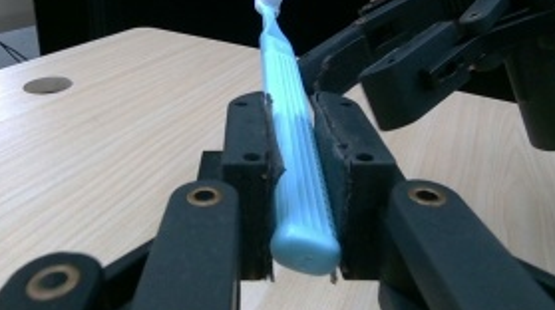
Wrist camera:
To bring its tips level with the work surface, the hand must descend 14 centimeters.
